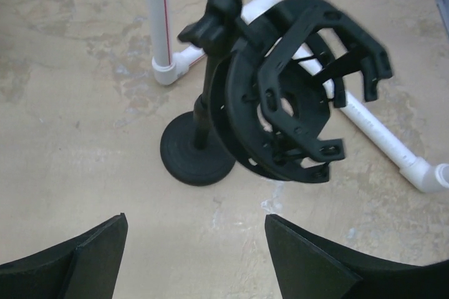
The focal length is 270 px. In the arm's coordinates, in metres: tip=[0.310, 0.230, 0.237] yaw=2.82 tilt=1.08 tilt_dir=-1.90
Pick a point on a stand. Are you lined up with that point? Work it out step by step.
Stand: pixel (195, 156)
Where the gripper would land if lowered straight down: (194, 238)
Error right in the image ≈ 0.002 m
Error up in the image ≈ 0.106 m
Image right, in the arm's axes = (cos(yaw), sin(yaw)) = (cos(2.82), sin(2.82)) = (-0.949, 0.316)
Image up, in the arm's axes = (-sin(yaw), cos(yaw)) = (-0.316, -0.949)
Move = error right * image right + error up * image up = 0.002 * (-0.949, 0.316) + 0.106 * (-0.316, -0.949) = (-0.035, -0.100) m
Goal = tip + move = (0.310, 0.230) + (-0.035, -0.100) = (0.275, 0.130) m
Distance to move = sqrt((-0.035)^2 + (-0.100)^2) = 0.106 m
Lined up (within 0.02 m)? 0.106 >= 0.02, so no
